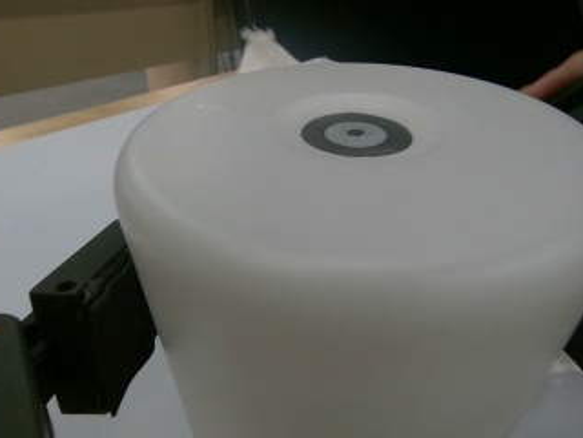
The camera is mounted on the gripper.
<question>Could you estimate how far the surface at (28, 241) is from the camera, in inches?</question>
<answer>The depth of the surface at (28, 241) is 9.8 inches.</answer>
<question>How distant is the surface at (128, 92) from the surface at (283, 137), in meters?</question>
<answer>The distance from the surface at (283, 137) to the surface at (128, 92) is 2.228 meters.</answer>
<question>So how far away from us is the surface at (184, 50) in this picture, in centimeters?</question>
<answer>The surface at (184, 50) has a depth from the camera of 176.6 centimeters.</answer>
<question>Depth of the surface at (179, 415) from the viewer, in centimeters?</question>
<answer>Measured from the camera, the surface at (179, 415) is 16.7 centimeters away.</answer>
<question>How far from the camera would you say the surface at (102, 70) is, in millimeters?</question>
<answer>Looking through the camera, the surface at (102, 70) is about 1543 millimeters away.</answer>
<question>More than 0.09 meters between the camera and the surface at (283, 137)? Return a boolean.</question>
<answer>false</answer>
